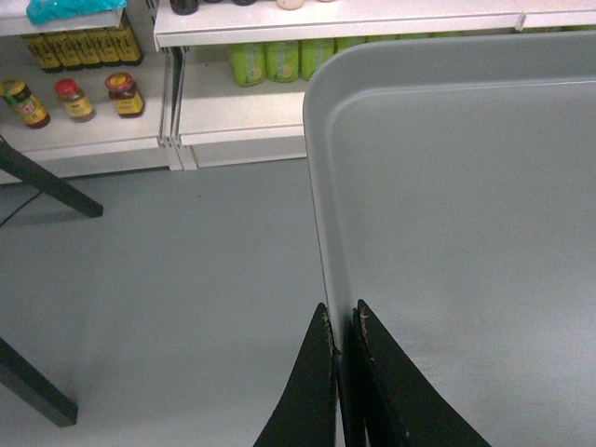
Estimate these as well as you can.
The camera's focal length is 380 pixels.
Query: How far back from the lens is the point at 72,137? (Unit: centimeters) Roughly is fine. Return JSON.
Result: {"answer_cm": 104}
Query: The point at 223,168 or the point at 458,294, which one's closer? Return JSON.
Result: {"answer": "point at 458,294"}
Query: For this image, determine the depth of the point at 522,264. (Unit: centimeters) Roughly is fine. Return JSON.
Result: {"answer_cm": 11}
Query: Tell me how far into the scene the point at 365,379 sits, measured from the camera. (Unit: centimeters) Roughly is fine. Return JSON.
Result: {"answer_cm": 8}
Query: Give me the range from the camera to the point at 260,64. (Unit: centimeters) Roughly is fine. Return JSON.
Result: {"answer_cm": 111}
